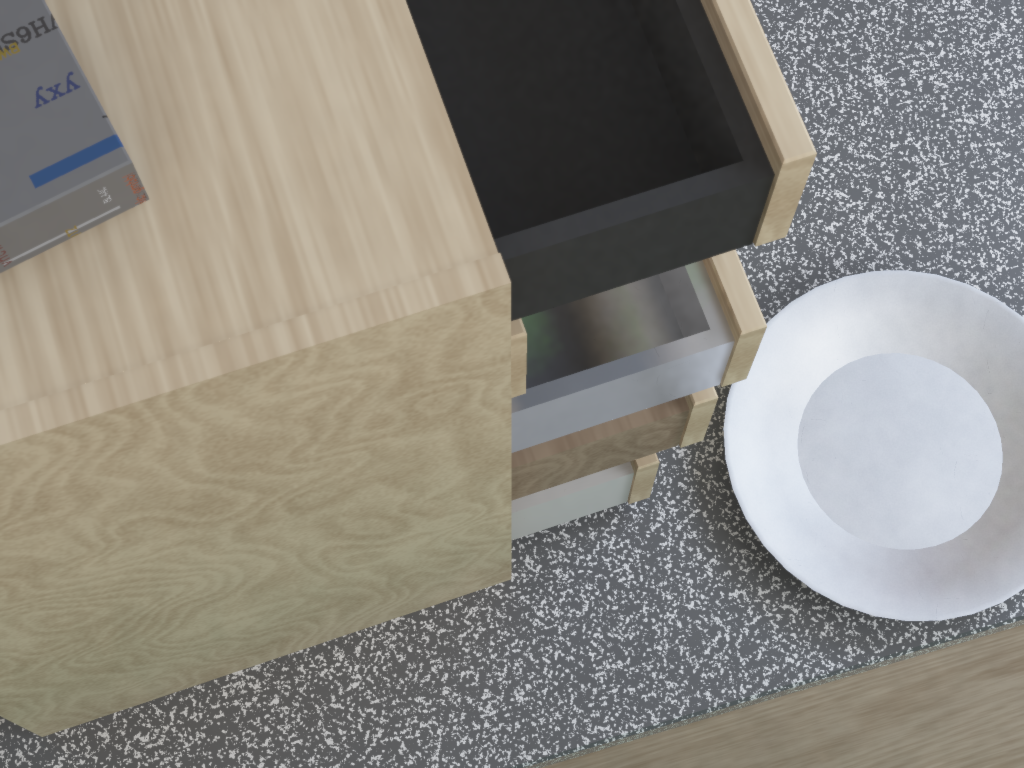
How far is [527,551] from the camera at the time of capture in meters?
0.952

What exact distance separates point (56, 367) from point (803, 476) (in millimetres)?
524

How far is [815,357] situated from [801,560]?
11.8 centimetres

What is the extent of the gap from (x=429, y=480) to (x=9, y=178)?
0.807ft

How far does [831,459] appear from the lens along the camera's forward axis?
0.964 m

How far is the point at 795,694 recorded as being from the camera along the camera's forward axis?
5.996 ft

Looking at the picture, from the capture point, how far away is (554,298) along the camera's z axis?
0.619 m

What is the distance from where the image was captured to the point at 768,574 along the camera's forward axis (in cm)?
94.8

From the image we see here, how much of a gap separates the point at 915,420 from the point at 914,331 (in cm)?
5.1

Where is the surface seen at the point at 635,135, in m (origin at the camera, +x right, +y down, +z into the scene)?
(0.045, -0.091, 0.646)

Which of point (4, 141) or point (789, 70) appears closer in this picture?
point (4, 141)

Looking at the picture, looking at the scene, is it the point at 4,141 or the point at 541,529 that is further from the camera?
the point at 541,529

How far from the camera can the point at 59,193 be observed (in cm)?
52.0

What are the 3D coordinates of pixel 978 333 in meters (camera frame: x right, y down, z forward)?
(0.258, -0.028, 0.977)

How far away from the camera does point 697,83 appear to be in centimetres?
60.8

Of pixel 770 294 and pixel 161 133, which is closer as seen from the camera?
pixel 161 133

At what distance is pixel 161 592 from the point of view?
28.99 inches
